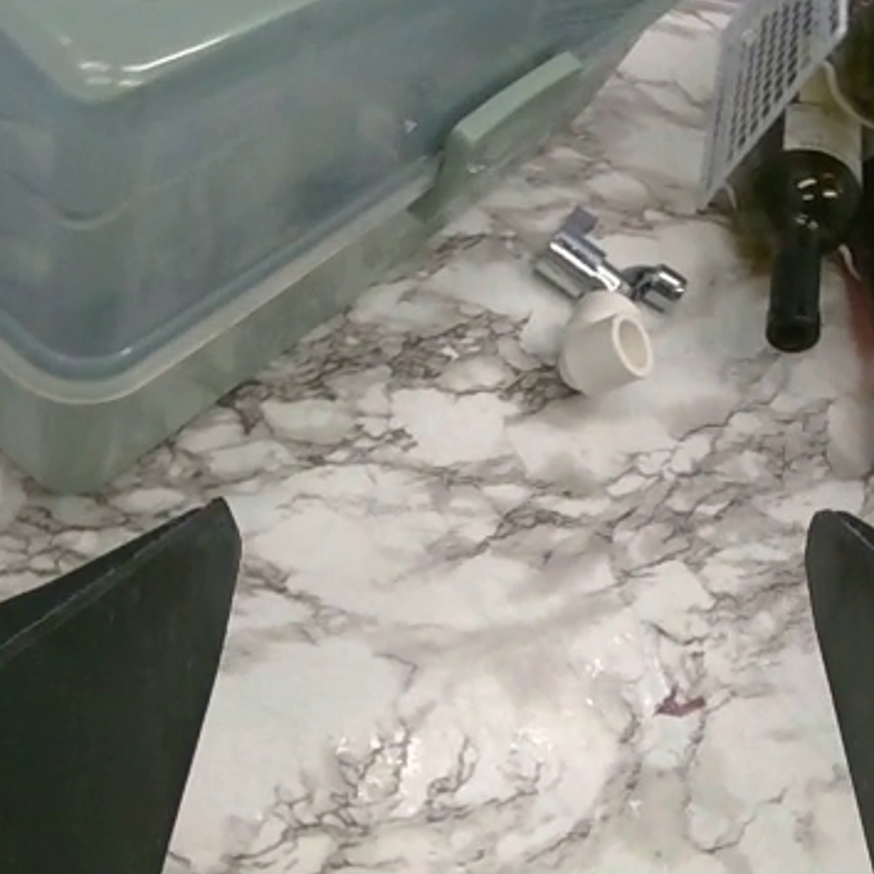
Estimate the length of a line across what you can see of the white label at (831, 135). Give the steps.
Real size ≈ 4.7 cm
Edge pixels: (786, 118), (860, 147)
Size in the image = √((860 - 786)² + (147 - 118)²) = 79 px
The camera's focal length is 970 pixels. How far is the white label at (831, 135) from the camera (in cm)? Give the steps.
Distance from the camera = focal length × real size / size in the image = 970 × 4.7 / 79 = 57.7 cm
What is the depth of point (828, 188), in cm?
56.6
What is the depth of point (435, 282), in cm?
49.8
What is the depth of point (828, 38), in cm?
52.6
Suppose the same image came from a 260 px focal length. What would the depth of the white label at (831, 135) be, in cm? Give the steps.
Distance from the camera = focal length × real size / size in the image = 260 × 4.7 / 79 = 15.5 cm
